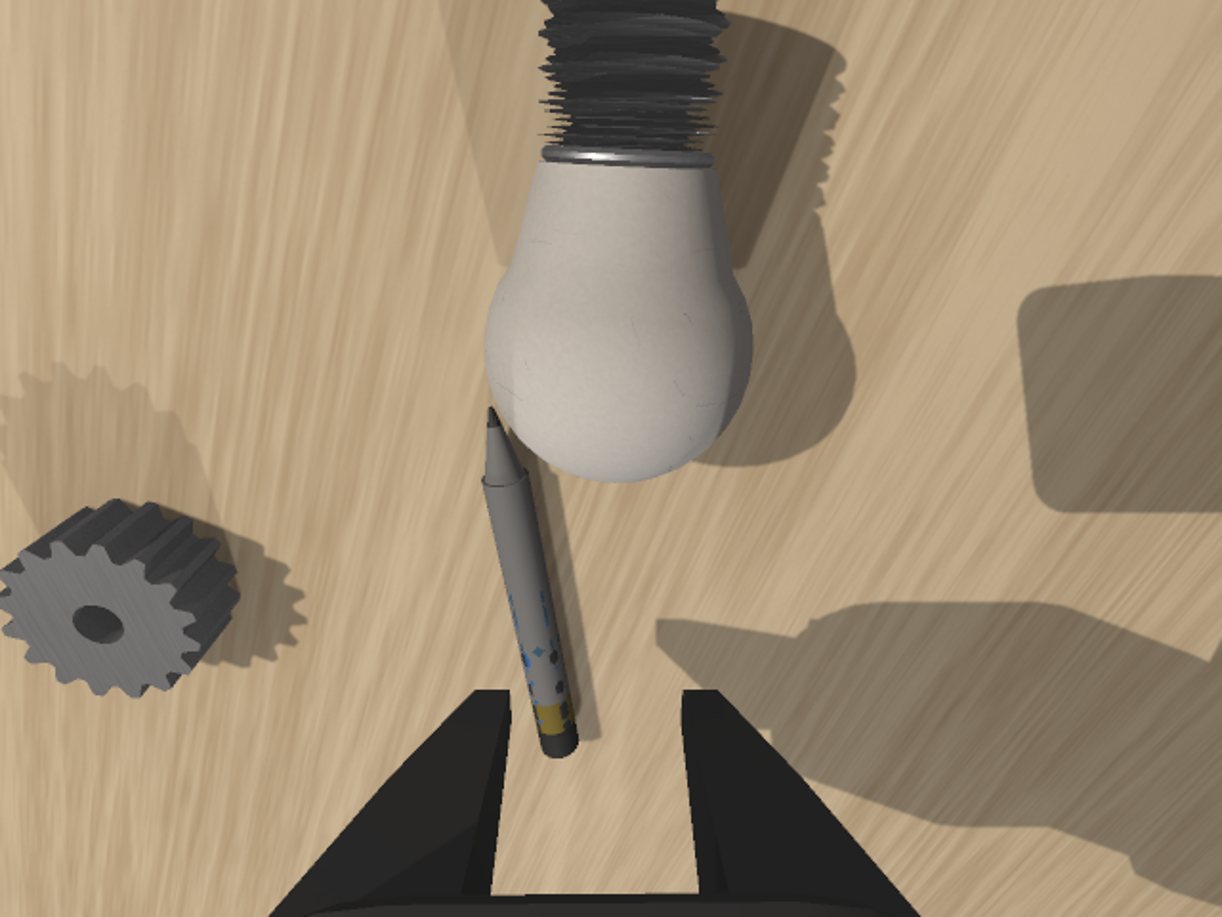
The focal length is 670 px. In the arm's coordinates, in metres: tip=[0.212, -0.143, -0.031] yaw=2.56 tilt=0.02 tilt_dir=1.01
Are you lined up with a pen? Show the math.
Pen: at (527, 591)
Spot straight below the gripper: (596, 573)
Error right in the image: about -0.015 m
Error up in the image: about 0.002 m
Image right, in the arm's axes = (cos(yaw), sin(yaw)) = (cos(2.56), sin(2.56)) = (-0.836, 0.549)
Image up, in the arm's axes = (-sin(yaw), cos(yaw)) = (-0.549, -0.836)
Move = error right * image right + error up * image up = -0.015 * (-0.836, 0.549) + 0.002 * (-0.549, -0.836) = (0.011, -0.010) m
Target = tip + move = (0.212, -0.143) + (0.011, -0.010) = (0.223, -0.153) m
Length of the move = sqrt(0.011^2 + (-0.010)^2) = 0.015 m
Lined up (within 0.02 m)? 0.015 < 0.02, so yes
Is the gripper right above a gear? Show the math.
Gear: at (123, 577)
Spot straight below the gripper: (596, 573)
Error right in the image: about -0.092 m
Error up in the image: about 0.011 m
Image right, in the arm's axes = (cos(yaw), sin(yaw)) = (cos(2.56), sin(2.56)) = (-0.836, 0.549)
Image up, in the arm's axes = (-sin(yaw), cos(yaw)) = (-0.549, -0.836)
Move = error right * image right + error up * image up = -0.092 * (-0.836, 0.549) + 0.011 * (-0.549, -0.836) = (0.071, -0.060) m
Target = tip + move = (0.212, -0.143) + (0.071, -0.060) = (0.283, -0.203) m
Length of the move = sqrt(0.071^2 + (-0.060)^2) = 0.093 m
Lined up (within 0.02 m)? 0.093 >= 0.02, so no
